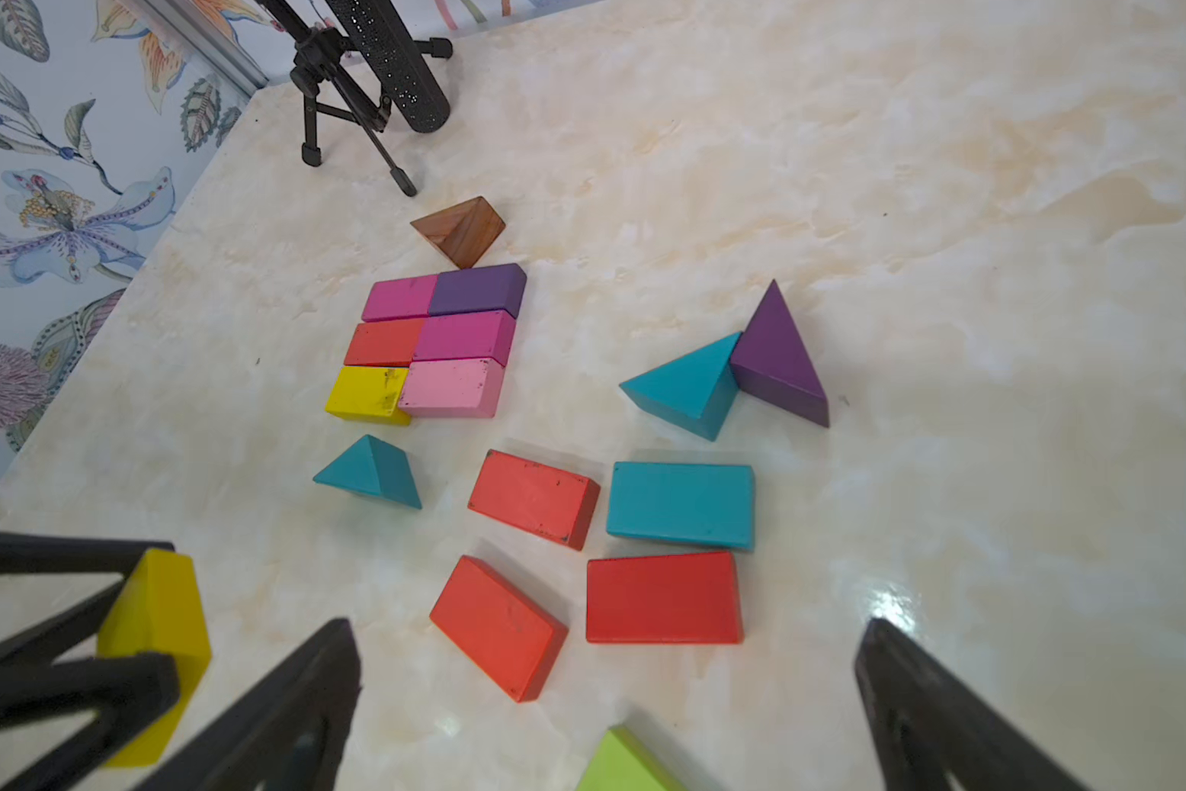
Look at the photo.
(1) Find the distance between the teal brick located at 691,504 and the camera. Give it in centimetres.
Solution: 21.0 centimetres
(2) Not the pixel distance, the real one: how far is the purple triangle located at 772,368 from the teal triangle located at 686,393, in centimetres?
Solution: 3.6 centimetres
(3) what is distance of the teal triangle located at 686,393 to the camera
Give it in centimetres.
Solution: 21.6 centimetres
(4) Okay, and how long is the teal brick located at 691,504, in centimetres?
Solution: 6.1 centimetres
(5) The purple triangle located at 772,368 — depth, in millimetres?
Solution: 207 millimetres
